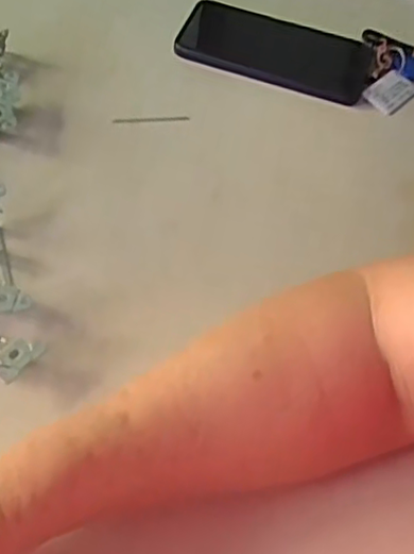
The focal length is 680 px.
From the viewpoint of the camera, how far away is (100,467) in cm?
30.8

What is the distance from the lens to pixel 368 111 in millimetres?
583

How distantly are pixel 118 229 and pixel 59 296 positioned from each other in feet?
0.230

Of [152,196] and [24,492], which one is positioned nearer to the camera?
[24,492]

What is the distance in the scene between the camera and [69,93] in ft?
1.785

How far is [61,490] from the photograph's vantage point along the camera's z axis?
299 mm

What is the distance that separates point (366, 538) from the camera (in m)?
0.367

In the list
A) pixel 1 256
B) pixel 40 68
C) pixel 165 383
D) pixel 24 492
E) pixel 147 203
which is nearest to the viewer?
pixel 24 492

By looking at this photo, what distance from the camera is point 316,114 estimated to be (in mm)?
565

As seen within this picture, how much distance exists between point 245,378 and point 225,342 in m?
0.021

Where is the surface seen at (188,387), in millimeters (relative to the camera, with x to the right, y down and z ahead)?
(-9, 54, 332)

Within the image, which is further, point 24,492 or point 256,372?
point 256,372

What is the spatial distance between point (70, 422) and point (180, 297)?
5.94 inches

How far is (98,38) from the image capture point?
0.587 m

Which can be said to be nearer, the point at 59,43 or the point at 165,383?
the point at 165,383

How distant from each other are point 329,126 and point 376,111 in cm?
5.4

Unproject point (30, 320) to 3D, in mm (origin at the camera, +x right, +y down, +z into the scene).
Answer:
(-113, 28, 428)

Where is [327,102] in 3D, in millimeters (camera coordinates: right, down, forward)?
(101, -146, 576)

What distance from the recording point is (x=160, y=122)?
0.547m

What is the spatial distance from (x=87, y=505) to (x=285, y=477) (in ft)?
0.366

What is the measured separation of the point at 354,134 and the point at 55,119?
0.785ft

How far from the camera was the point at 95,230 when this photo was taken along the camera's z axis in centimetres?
47.9

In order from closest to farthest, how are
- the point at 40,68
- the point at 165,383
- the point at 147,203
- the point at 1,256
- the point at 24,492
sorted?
the point at 24,492
the point at 165,383
the point at 1,256
the point at 147,203
the point at 40,68
